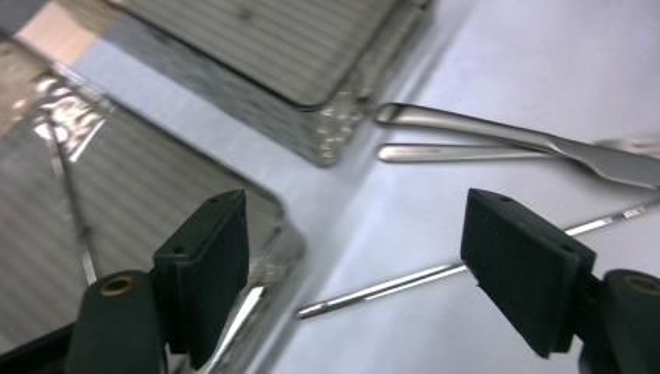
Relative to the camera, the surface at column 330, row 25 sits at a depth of 25.5 centimeters.
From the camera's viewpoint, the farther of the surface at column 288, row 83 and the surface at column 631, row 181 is the surface at column 288, row 83.
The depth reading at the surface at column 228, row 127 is 23.8 centimeters.
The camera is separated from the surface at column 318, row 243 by 20.9 centimeters.
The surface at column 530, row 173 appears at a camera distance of 21.2 centimeters.
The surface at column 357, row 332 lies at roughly 19.3 centimeters from the camera.
